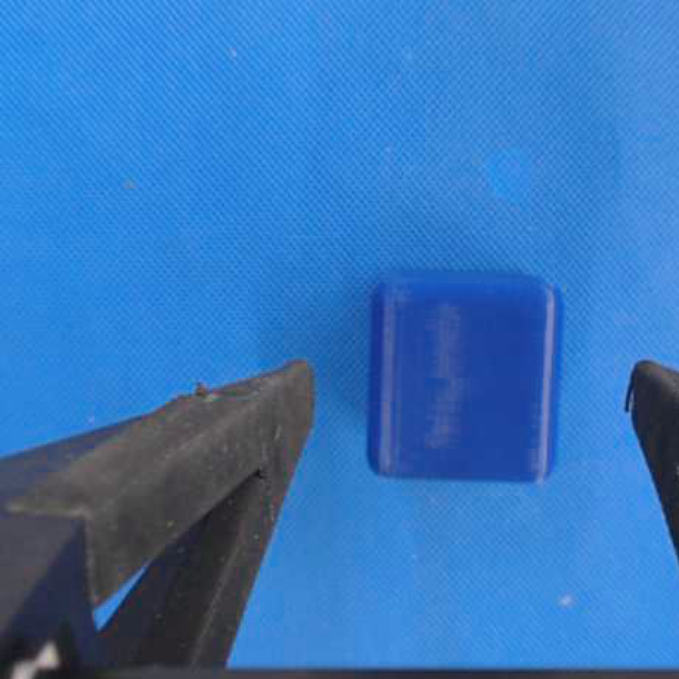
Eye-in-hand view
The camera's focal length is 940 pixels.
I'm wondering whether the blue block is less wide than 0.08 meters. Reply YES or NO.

YES

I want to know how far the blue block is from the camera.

0.177 meters

